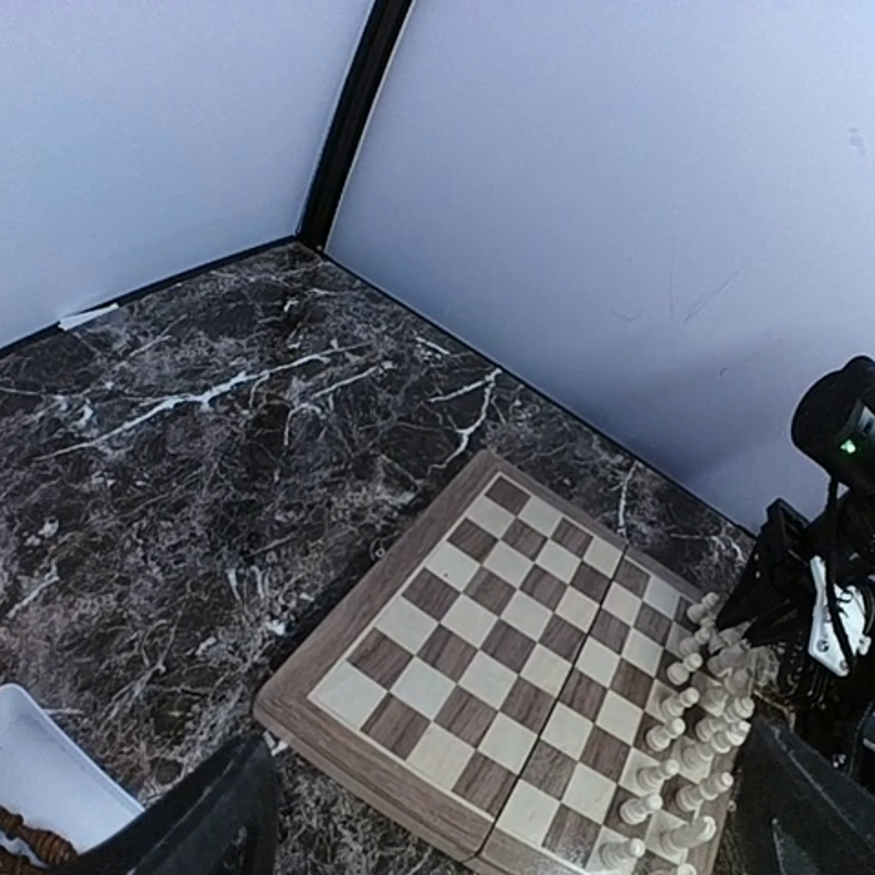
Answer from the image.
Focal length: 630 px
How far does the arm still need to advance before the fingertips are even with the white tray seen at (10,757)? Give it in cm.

That'd be 7.4 cm.

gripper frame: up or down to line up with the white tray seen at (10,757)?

Move the gripper down.

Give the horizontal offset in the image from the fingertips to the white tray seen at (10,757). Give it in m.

I'd say 0.249 m left.

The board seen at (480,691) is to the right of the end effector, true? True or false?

False

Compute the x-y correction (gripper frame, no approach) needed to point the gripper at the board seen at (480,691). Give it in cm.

You'd move 1.2 cm left and 19.3 cm down.

